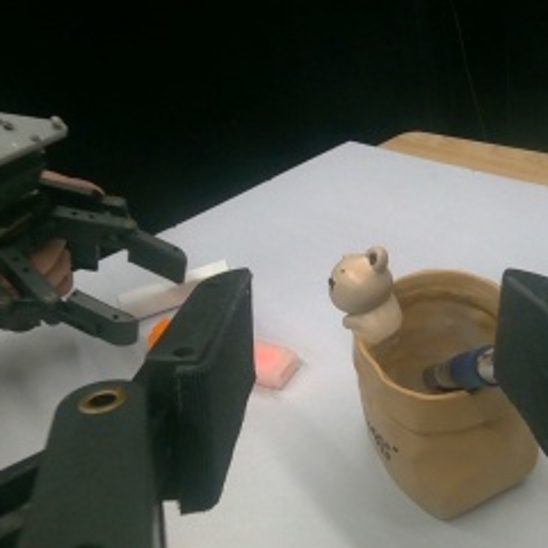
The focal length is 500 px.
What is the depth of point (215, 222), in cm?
52.0
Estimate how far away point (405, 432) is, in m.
0.184
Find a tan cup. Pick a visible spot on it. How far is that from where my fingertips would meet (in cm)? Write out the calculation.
Where the fingertips would meet: pixel (362, 303), depth: about 11.2 cm
Tan cup: pixel (455, 439), depth: about 17.7 cm
Ahead = object depth - fingertip depth = 17.7 - 11.2 = 6.5 cm
Right of the fingertips: about 3.9 cm
Down from the fingertips: about 5.3 cm
Distance = sqrt(ahead^2 + right^2 + down^2) = sqrt(6.5^2 + 3.9^2 + 5.3^2) = 9.2 cm
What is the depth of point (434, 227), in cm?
41.4
